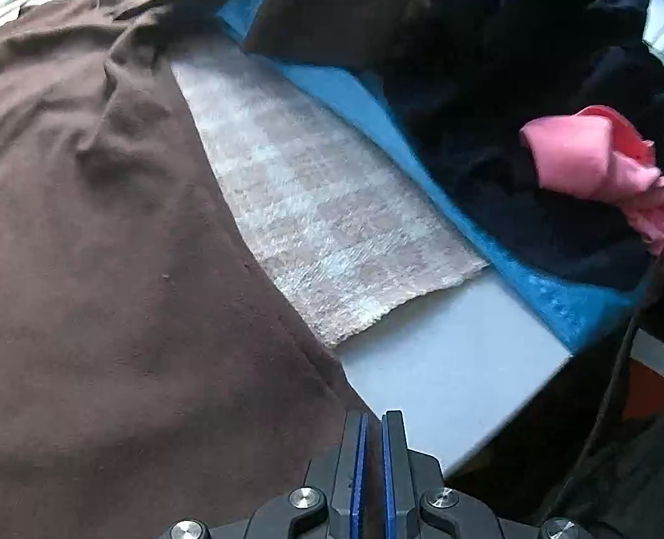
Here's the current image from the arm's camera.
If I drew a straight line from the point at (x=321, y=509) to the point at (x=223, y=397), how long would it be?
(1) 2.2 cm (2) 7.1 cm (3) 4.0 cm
2
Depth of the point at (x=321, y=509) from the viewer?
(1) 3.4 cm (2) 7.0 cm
2
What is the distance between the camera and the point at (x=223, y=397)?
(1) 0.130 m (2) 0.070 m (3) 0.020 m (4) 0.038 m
1
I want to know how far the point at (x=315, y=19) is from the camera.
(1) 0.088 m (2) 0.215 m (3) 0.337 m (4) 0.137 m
2
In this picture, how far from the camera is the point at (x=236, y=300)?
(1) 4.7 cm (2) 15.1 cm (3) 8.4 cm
2
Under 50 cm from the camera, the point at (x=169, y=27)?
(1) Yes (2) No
1
